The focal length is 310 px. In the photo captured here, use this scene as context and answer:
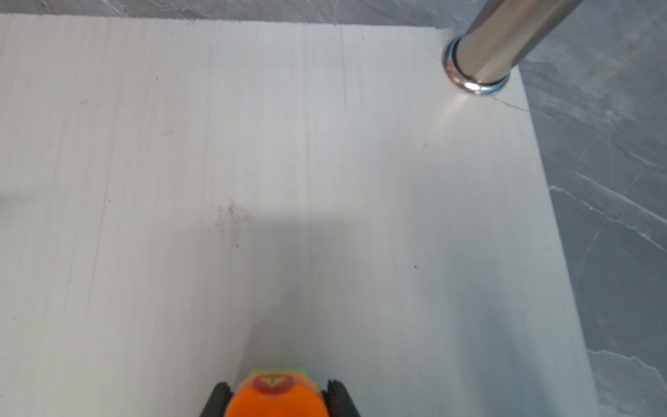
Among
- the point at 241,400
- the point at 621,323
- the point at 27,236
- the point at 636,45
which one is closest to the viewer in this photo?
the point at 241,400

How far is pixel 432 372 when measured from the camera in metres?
0.12

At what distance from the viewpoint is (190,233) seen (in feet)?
0.36

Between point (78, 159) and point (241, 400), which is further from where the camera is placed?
point (78, 159)

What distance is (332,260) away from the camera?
119mm

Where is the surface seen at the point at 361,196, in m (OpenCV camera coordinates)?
(0.010, -0.004, 0.129)

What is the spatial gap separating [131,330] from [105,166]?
60mm

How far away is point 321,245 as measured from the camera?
12.0cm

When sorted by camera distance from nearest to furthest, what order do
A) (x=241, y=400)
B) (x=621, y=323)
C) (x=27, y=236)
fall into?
1. (x=241, y=400)
2. (x=27, y=236)
3. (x=621, y=323)

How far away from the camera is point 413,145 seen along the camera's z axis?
14.1 centimetres

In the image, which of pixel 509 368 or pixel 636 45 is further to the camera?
pixel 636 45

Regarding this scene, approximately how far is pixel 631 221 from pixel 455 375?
19.5 centimetres

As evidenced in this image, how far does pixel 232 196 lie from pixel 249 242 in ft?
0.06

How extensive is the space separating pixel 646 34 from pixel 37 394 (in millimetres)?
433

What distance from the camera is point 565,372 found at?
12.5 cm

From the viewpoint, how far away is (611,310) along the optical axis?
0.703 feet

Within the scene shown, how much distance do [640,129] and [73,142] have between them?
1.150 feet

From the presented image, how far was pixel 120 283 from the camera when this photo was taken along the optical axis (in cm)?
10.0

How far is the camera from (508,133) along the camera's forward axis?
0.499 feet

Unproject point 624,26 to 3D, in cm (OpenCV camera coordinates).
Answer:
(22.1, -13.2, 29.2)

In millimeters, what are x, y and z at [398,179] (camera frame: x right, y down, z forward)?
(25, -11, 135)

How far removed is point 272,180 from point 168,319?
0.06 meters

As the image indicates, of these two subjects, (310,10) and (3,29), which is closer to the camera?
(3,29)
